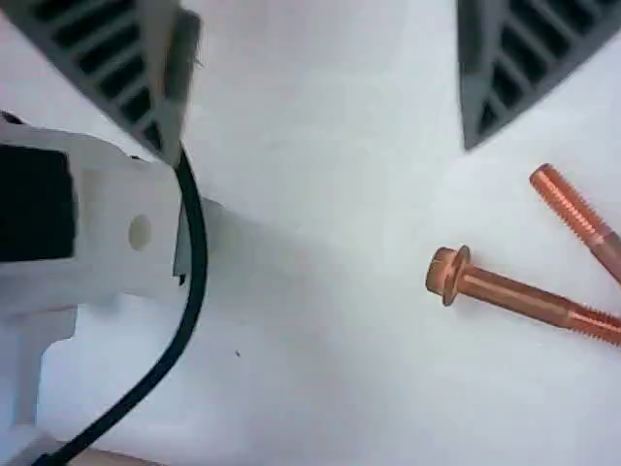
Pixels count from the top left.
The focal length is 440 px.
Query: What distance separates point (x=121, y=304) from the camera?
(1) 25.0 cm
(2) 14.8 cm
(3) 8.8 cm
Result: (1) 25.0 cm
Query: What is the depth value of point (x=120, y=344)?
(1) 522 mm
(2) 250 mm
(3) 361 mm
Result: (2) 250 mm
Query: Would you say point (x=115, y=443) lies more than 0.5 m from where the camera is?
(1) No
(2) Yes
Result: (1) No
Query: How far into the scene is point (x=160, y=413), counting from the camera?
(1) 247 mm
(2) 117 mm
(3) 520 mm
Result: (1) 247 mm
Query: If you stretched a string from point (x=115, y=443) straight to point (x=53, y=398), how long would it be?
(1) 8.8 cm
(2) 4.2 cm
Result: (2) 4.2 cm
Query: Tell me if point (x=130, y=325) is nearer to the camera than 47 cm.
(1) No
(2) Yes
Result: (2) Yes
